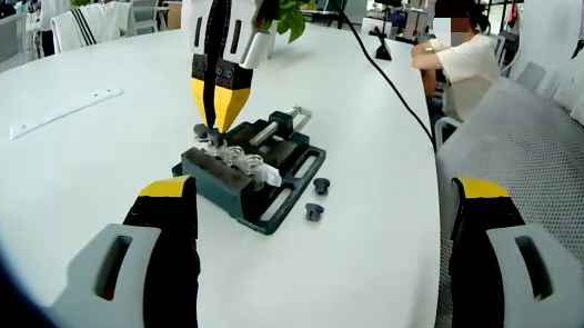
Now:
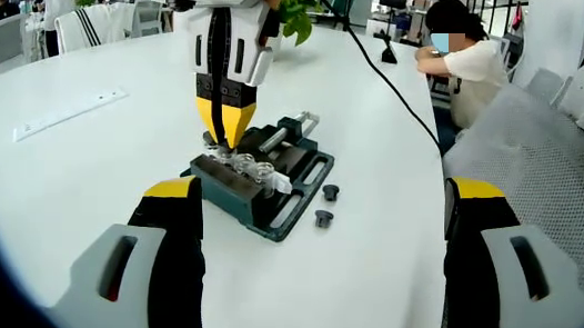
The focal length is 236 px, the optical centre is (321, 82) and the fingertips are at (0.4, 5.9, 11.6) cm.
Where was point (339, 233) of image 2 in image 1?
[331, 227]
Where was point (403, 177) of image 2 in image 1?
[396, 171]
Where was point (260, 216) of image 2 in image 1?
[249, 208]
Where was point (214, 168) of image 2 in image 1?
[205, 161]
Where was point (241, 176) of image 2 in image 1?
[231, 168]
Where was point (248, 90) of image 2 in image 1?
[241, 72]
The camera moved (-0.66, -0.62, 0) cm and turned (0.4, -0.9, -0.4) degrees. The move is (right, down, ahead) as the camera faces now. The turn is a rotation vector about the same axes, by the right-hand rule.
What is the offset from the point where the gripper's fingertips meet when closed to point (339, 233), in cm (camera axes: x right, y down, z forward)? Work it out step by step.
Match in image 1: (331, 227)
Lens distortion: too large to triangulate
Depth by eye ≈ 20.0 cm
Right of the camera ≈ 1.9 cm
Down from the camera ≈ 15.0 cm
From the fingertips = (right, down, depth) - fingertips = (1.9, 15.0, 20.0) - (0.4, 5.9, 11.6) = (1.5, 9.1, 8.4) cm
Between the fingers? no
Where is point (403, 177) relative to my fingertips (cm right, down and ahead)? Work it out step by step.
Match in image 1: (396, 171)
Lens distortion: too large to triangulate
Depth by eye ≈ 29.6 cm
Right of the camera ≈ 11.5 cm
Down from the camera ≈ 13.2 cm
From the fingertips = (right, down, depth) - fingertips = (11.5, 13.2, 29.6) - (0.4, 5.9, 11.6) = (11.1, 7.3, 18.0) cm
Between the fingers? no
